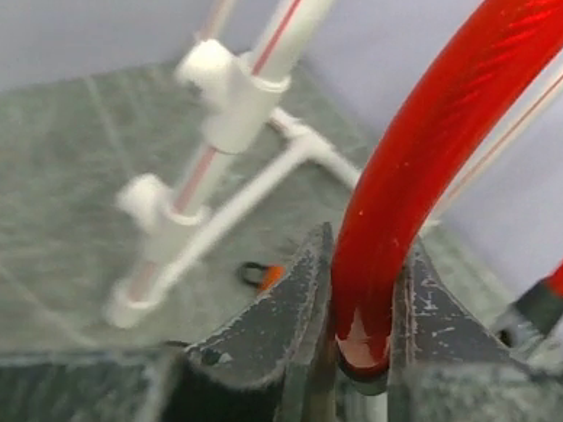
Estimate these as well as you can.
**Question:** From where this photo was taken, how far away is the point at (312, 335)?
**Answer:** 3.4 in

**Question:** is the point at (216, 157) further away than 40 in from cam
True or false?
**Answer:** false

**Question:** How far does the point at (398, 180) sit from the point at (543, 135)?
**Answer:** 31.9 in

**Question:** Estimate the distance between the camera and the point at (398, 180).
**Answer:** 3.7 in

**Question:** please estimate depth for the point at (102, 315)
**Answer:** 24.4 in

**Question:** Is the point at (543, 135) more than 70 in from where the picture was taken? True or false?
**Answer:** false

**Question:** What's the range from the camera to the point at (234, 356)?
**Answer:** 3.1 in

